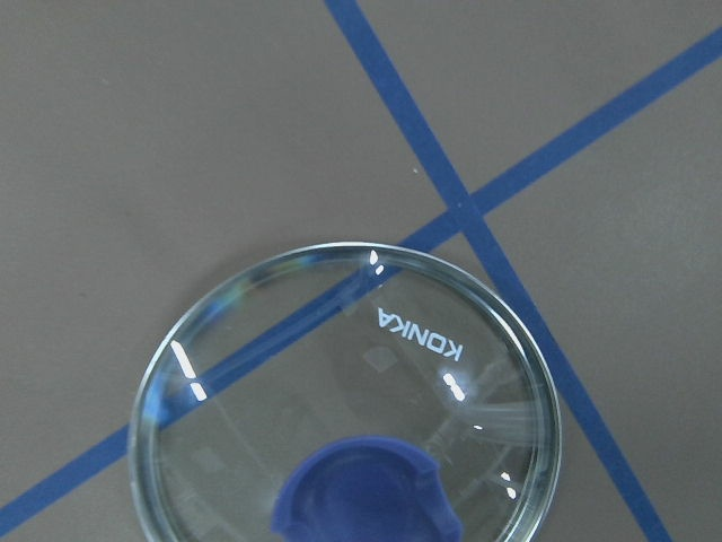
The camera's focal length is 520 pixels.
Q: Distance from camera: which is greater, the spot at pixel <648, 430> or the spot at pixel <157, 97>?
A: As for the spot at pixel <648, 430> and the spot at pixel <157, 97>, the farther away is the spot at pixel <648, 430>.
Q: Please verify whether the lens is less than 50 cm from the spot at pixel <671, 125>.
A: Yep.
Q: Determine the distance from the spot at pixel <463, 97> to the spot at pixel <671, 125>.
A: In the real scene, the spot at pixel <463, 97> and the spot at pixel <671, 125> are separated by 9.8 cm, point to point.
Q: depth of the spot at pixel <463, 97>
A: The spot at pixel <463, 97> appears at a camera distance of 22.8 cm.
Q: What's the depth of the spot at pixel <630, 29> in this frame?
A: The distance from the camera to the spot at pixel <630, 29> comes out to 23.2 cm.
